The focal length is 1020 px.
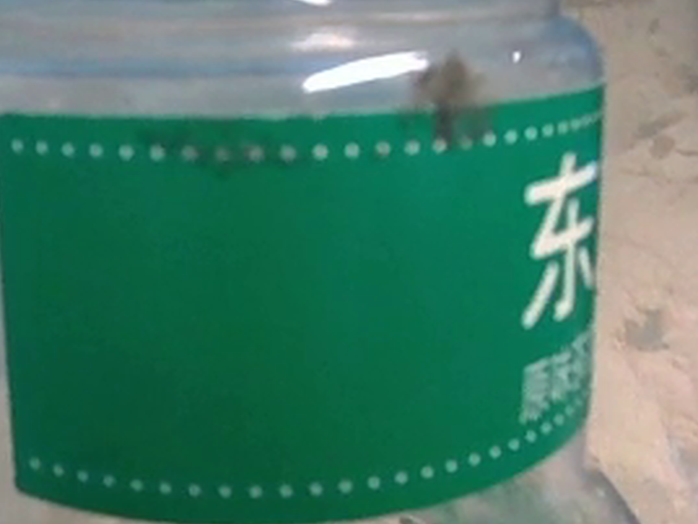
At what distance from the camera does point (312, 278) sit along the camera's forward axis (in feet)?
0.235

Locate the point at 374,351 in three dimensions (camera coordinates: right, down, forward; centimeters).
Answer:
(0.2, 0.6, 7.4)

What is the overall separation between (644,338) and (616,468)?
0.059 meters

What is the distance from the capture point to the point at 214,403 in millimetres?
72

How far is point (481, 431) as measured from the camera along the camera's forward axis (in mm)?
80

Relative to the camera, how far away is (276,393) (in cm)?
7.3

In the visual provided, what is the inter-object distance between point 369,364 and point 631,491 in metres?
0.237

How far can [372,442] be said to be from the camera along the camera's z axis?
2.97 inches

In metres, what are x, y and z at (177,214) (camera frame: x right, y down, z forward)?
(-0.012, -0.003, 0.069)

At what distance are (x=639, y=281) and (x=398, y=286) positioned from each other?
30.7 centimetres

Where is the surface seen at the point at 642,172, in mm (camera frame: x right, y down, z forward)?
(117, -36, 420)

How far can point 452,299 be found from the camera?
0.077 m

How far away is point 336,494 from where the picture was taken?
7.5 centimetres

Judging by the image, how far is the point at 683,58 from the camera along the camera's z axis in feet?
1.633

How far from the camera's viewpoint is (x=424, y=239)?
75 millimetres
